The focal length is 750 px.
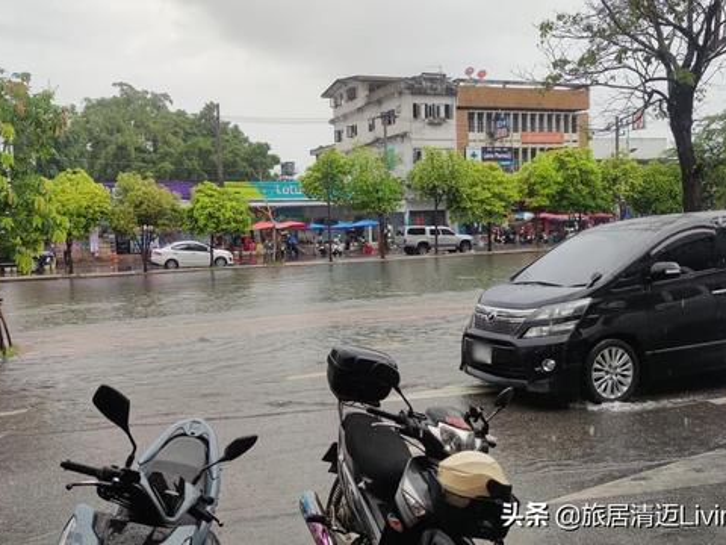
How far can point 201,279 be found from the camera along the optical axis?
30.2m

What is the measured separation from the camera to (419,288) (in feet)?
69.0

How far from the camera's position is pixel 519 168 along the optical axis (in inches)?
2192

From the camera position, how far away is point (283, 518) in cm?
457

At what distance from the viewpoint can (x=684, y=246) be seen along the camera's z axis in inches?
285

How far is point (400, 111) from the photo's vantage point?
57.5 m

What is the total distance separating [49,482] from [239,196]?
36055mm

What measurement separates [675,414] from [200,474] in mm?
4983

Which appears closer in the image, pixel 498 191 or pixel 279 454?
pixel 279 454

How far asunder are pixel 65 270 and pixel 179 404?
3394cm

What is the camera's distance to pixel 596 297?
266 inches

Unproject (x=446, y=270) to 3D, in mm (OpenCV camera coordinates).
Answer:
(3273, -89, 29175)

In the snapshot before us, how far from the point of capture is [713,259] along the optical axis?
7.27 metres

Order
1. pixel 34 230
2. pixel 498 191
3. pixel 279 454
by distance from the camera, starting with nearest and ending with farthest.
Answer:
pixel 279 454 → pixel 34 230 → pixel 498 191

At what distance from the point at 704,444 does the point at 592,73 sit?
30.7 ft

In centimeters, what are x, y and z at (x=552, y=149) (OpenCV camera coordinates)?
(1548, -1006, 6110)

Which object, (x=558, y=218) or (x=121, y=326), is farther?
(x=558, y=218)

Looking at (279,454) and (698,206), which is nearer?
(279,454)

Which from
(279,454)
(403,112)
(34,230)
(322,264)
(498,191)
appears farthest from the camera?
(403,112)

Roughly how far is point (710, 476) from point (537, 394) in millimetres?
2273

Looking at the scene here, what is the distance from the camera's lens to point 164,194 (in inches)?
1531

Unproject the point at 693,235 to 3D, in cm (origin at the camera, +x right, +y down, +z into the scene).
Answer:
(320, -36, 728)

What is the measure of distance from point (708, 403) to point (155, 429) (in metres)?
5.12
